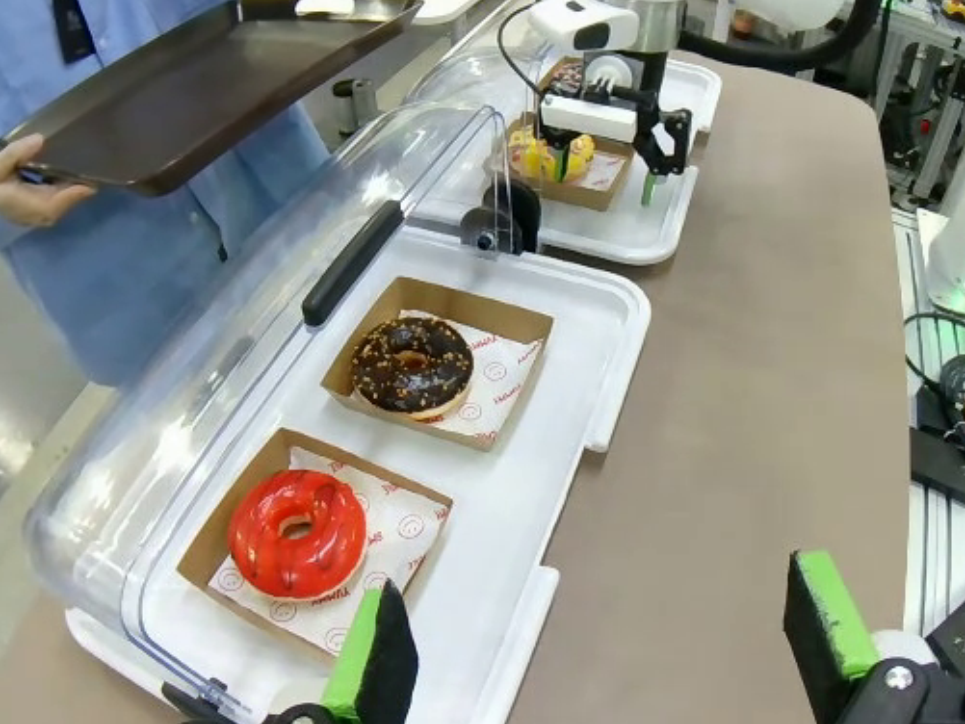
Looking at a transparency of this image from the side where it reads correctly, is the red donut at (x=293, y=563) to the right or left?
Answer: left
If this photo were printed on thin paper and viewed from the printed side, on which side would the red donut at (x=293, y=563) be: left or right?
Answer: left
